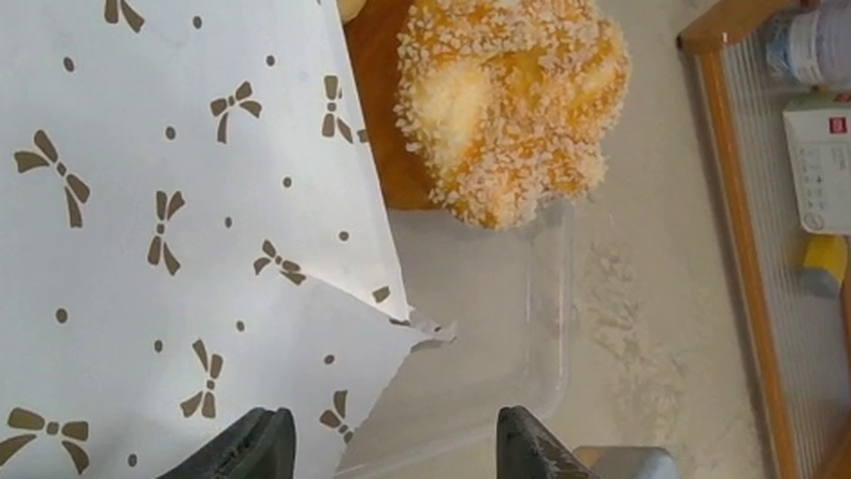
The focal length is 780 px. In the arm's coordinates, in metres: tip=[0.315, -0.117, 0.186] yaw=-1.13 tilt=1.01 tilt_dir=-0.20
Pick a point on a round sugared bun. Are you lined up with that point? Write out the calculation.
Round sugared bun: at (502, 87)
Where the gripper would land if lowered straight down: (267, 383)
Offset right in the picture: about 0.150 m
Offset up in the picture: about 0.092 m
Picture right, in the arm's axes = (cos(yaw), sin(yaw)) = (cos(-1.13), sin(-1.13)) = (0.427, -0.904)
Picture up, in the arm's axes = (-sin(yaw), cos(yaw)) = (0.904, 0.427)
Move = offset right * picture right + offset up * picture up = 0.150 * (0.427, -0.904) + 0.092 * (0.904, 0.427) = (0.147, -0.096) m
Goal = tip + move = (0.315, -0.117) + (0.147, -0.096) = (0.462, -0.213) m
Distance to move = sqrt(0.147^2 + (-0.096)^2) = 0.176 m
Lined up (within 0.02 m)? 0.176 >= 0.02, so no
